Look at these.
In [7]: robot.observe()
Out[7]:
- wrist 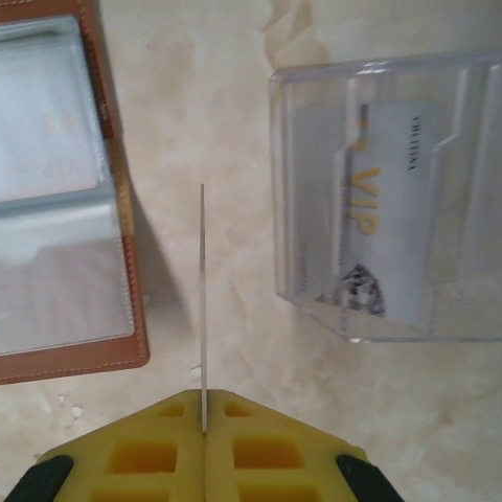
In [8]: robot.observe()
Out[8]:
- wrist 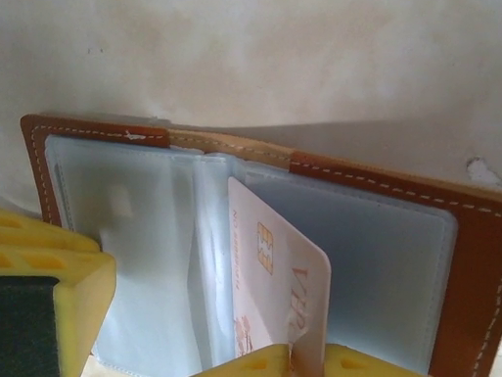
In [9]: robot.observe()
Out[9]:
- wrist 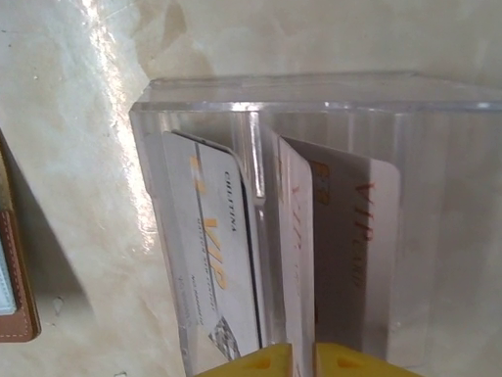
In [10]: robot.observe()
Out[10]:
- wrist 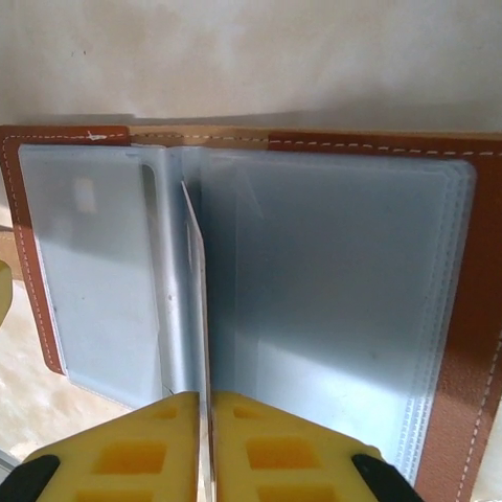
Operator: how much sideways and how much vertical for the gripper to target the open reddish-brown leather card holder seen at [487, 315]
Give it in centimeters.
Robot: Shift it 6.3 centimeters right and 2.0 centimeters up.
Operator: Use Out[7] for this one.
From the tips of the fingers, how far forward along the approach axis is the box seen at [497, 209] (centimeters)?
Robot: I'd say 11.6 centimeters.
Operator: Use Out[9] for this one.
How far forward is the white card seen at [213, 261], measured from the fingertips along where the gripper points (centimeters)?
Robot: Looks like 4.1 centimeters.
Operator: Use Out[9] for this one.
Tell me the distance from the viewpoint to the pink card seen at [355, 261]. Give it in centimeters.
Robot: It's 9.7 centimeters away.
